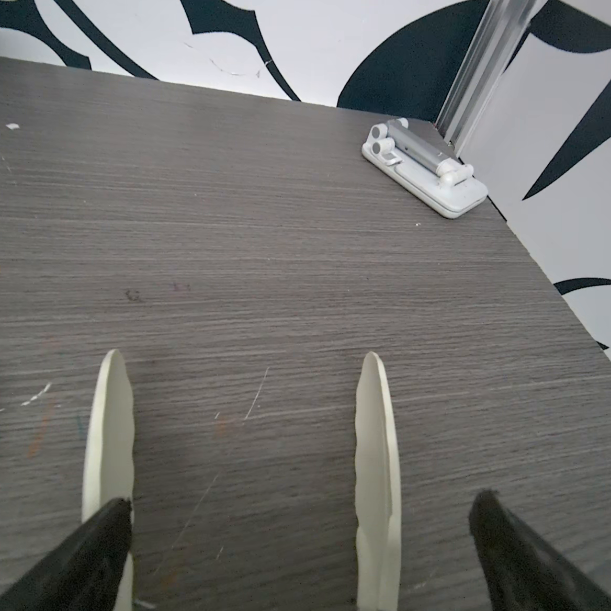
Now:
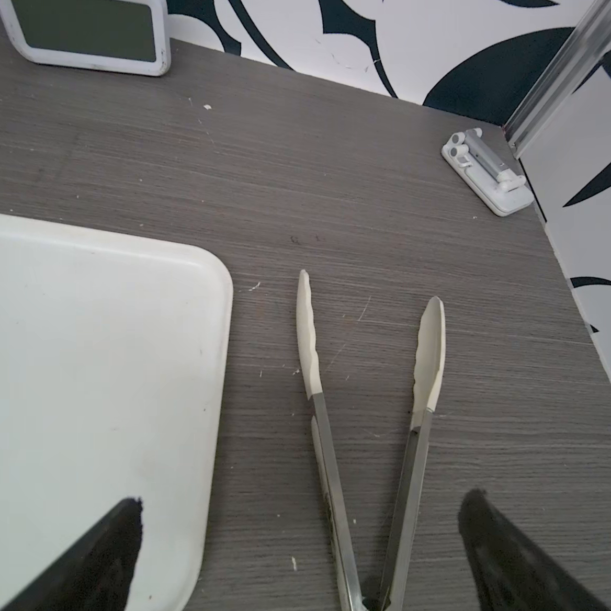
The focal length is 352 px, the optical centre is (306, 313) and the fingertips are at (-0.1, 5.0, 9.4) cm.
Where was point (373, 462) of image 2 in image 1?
out of view
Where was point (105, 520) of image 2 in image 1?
out of view
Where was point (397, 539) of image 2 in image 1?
out of view
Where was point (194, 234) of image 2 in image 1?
out of view
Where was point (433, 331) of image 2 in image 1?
[373, 419]
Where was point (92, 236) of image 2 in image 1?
out of view
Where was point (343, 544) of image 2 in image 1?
out of view
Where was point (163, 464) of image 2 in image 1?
out of view
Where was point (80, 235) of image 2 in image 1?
out of view
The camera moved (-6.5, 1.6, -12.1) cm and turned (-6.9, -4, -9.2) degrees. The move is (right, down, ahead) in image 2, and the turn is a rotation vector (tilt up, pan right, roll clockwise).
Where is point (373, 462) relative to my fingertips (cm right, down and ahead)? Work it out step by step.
Same point in image 1: out of view, so can't triangulate
Depth ≈ 23.7 cm
Right of the camera ≈ 4.5 cm
Down from the camera ≈ 9.4 cm
From the fingertips = (right, down, depth) - fingertips = (4.5, 9.4, 23.7) - (-0.1, 5.0, 9.4) = (4.6, 4.4, 14.3) cm
Between the fingers? no
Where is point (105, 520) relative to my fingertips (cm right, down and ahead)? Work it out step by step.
Same point in image 1: out of view, so can't triangulate
Depth ≈ 7.5 cm
Right of the camera ≈ -4.2 cm
Down from the camera ≈ 4.1 cm
From the fingertips = (right, down, depth) - fingertips = (-4.2, 4.1, 7.5) - (-0.1, 5.0, 9.4) = (-4.1, -0.9, -1.9) cm
Between the fingers? maybe
